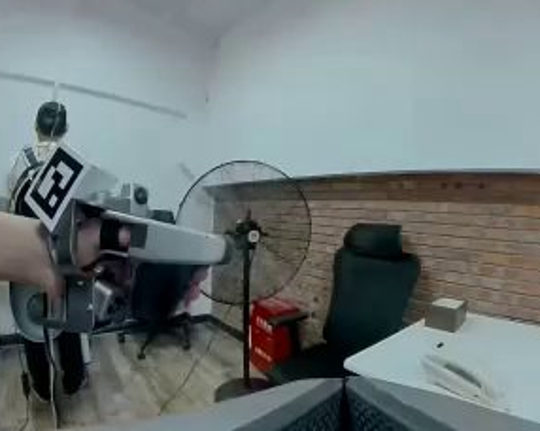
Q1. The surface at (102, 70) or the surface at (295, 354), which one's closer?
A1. surface at (295, 354)

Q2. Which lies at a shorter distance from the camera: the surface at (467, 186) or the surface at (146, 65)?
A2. surface at (467, 186)

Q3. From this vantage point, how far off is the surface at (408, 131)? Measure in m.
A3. 1.34

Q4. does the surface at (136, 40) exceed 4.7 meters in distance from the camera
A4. No

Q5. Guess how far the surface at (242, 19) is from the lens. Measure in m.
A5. 2.83

